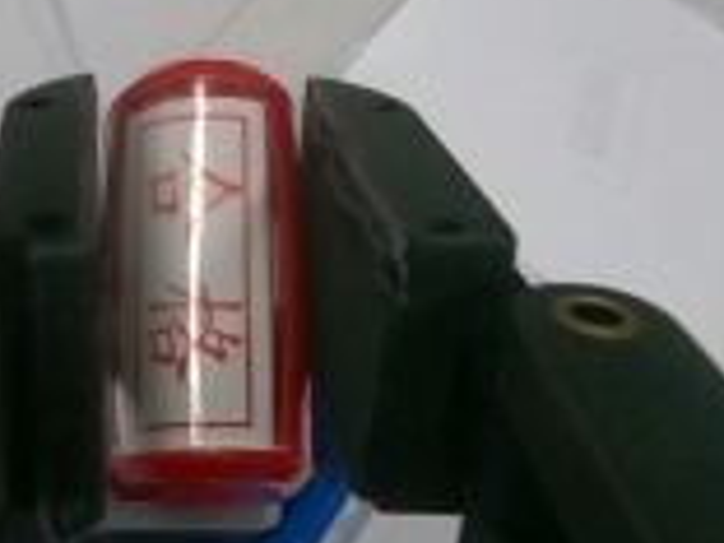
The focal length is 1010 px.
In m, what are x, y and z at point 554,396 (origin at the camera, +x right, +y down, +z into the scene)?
(0.013, 0.009, 0.076)

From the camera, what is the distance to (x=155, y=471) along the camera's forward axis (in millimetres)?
100

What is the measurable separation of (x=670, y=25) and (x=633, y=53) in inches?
0.67

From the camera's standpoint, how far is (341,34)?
27.9 centimetres

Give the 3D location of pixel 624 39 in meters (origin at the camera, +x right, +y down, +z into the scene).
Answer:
(0.069, -0.064, 0.299)

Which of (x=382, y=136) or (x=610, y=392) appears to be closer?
(x=610, y=392)

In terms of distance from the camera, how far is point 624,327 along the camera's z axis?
0.085 meters

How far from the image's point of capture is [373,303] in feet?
0.300

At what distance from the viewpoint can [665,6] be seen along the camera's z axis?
0.310 meters

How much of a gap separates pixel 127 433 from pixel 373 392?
0.087 feet

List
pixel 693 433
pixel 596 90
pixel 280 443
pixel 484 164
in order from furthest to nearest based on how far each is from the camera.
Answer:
pixel 596 90, pixel 484 164, pixel 280 443, pixel 693 433

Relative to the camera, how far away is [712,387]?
0.258ft

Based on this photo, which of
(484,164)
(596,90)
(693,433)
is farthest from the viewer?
(596,90)

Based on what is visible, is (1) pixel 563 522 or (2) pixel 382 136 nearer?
(1) pixel 563 522

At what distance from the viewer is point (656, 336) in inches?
3.32

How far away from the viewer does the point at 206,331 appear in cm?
10.2

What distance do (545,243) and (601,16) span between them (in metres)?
0.080

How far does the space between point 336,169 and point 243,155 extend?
1.1cm

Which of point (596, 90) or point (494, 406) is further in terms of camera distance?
point (596, 90)

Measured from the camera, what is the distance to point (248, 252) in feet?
0.347

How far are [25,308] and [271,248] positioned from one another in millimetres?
32

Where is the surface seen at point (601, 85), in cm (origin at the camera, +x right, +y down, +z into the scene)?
(6.1, -5.0, 28.9)

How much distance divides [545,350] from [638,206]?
7.89 inches
